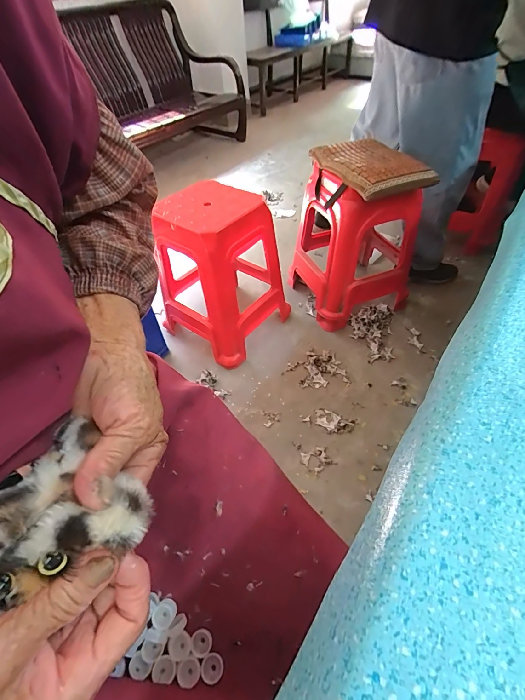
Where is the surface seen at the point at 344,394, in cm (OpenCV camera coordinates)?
(28.0, 15.3, 107.7)

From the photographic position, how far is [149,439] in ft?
0.694

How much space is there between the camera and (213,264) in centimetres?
89.4

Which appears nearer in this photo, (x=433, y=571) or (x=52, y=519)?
(x=433, y=571)

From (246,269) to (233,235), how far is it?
410 mm

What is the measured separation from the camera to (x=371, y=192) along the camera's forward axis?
90.3 centimetres

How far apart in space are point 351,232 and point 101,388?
1015 mm

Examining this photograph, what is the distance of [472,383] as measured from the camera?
182 mm

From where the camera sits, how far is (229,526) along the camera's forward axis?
265 millimetres

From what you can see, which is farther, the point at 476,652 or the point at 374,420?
the point at 374,420

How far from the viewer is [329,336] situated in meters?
1.235

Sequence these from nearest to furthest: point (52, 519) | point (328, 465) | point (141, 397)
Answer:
point (52, 519) → point (141, 397) → point (328, 465)

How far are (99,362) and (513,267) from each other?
322mm

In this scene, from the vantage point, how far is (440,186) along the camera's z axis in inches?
45.93

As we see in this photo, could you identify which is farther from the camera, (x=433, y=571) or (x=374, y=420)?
(x=374, y=420)

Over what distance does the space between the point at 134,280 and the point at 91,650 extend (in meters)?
0.241

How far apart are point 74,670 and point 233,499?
0.462 ft

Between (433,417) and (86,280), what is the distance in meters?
0.263

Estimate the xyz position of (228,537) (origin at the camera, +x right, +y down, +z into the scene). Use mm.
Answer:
(-28, 156, 262)

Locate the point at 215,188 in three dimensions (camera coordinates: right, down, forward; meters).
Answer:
(-0.152, -0.519, 1.016)

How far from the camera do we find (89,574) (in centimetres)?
16.5

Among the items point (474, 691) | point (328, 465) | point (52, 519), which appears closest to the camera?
point (474, 691)

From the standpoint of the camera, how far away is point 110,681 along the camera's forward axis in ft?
0.675
